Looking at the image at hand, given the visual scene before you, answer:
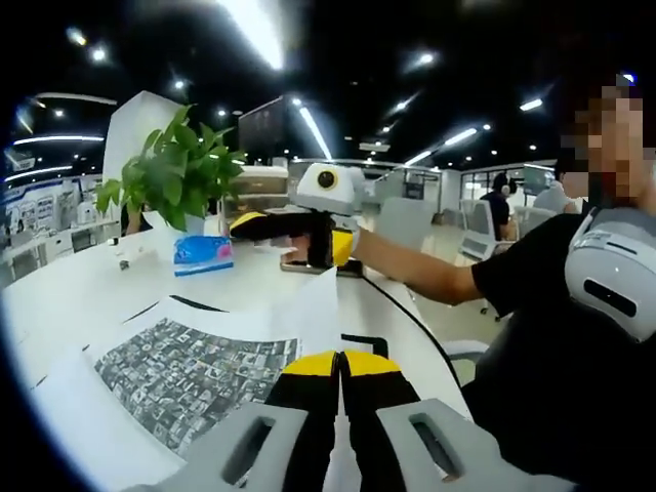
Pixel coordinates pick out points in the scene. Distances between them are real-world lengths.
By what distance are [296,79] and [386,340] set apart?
148.43 inches

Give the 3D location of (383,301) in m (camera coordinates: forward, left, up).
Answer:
(0.306, -0.069, -0.077)

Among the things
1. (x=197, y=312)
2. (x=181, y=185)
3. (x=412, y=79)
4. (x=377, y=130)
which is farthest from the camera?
(x=377, y=130)

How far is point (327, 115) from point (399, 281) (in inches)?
178.83

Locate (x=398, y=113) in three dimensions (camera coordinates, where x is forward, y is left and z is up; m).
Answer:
(3.521, -1.203, 2.659)

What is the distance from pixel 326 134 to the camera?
4.84 metres

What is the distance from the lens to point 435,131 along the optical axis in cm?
395.0

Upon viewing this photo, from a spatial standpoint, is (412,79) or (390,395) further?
(412,79)

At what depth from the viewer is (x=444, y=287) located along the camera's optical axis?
367 millimetres

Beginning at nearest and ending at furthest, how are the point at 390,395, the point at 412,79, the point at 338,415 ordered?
1. the point at 390,395
2. the point at 338,415
3. the point at 412,79

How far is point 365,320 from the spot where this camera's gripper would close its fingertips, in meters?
0.14

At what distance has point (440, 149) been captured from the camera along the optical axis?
183.37 inches

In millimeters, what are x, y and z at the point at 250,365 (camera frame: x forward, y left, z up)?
(160, 76, -102)

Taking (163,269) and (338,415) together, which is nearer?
(338,415)

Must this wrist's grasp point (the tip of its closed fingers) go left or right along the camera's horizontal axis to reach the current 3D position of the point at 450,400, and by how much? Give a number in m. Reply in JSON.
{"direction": "right", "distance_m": 0.097}

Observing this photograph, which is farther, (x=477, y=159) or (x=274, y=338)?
(x=477, y=159)

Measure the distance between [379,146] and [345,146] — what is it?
0.89 m

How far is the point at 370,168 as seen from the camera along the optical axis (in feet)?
17.90

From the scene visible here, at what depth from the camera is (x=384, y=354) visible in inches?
7.60

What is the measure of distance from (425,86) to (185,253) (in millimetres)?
3748

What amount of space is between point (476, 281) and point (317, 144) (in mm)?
5704

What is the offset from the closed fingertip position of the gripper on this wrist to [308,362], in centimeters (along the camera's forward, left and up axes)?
(-3.3, 1.1, -0.3)

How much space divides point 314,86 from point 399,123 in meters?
2.01

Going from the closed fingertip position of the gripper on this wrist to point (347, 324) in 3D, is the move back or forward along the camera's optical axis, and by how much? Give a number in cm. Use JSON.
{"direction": "forward", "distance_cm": 12.3}

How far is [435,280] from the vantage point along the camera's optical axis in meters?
0.37

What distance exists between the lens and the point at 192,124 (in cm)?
285.6

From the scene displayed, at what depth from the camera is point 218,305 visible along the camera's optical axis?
0.853 ft
